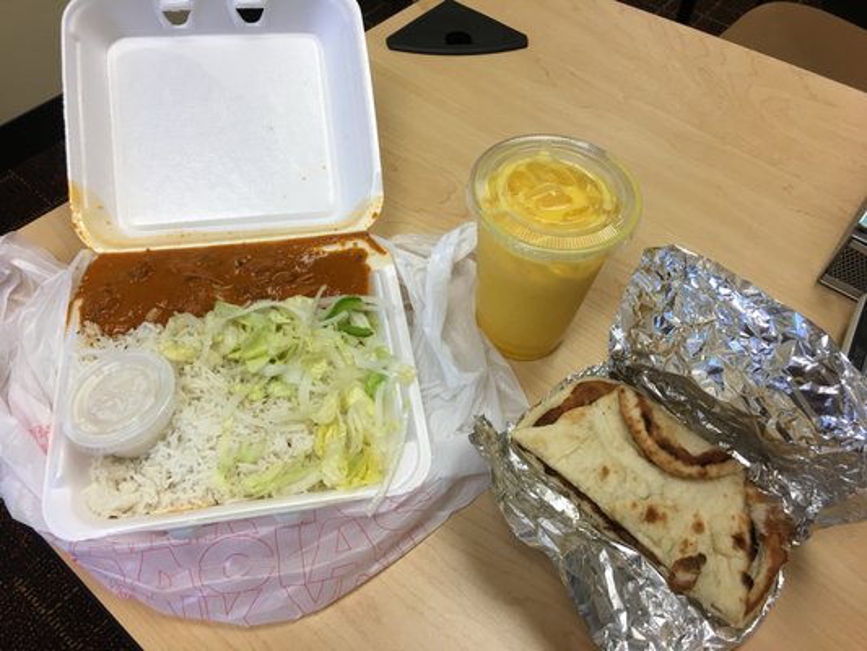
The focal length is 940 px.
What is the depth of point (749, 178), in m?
0.73
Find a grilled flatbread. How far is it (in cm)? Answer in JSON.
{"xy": [662, 493], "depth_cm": 51.5}
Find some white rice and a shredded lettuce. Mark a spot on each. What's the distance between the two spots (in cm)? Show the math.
White rice: at (187, 438), depth ~ 56.7 cm
Shredded lettuce: at (298, 391), depth ~ 59.1 cm
Offset in the image plane ~ 6.9 cm
Depth offset = 59.1 - 56.7 = 2.4 cm
Distance = sqrt(offset in the image plane**2 + depth offset**2) = sqrt(6.9**2 + 2.4**2) = 7.3 cm
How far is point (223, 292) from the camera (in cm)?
62.8
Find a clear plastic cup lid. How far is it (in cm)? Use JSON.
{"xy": [555, 194], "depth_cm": 54.8}
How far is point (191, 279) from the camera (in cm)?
62.7
